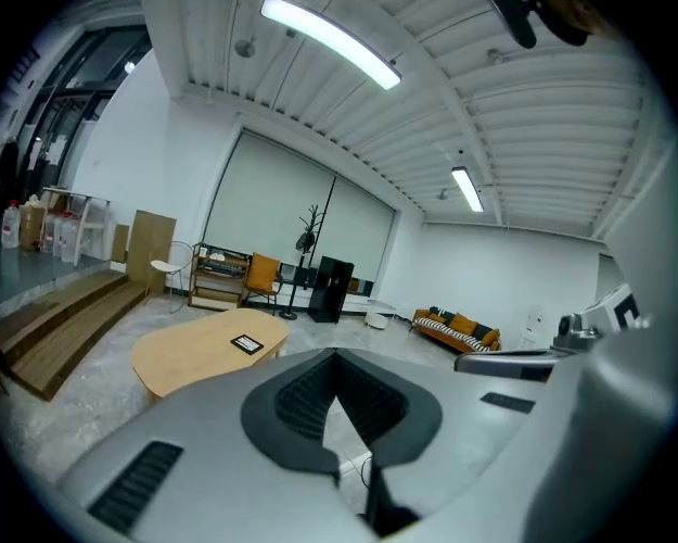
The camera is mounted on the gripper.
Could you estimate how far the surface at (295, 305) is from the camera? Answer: about 9.2ft
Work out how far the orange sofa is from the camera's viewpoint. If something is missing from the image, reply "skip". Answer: about 10.0ft
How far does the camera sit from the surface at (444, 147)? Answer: about 5.7ft
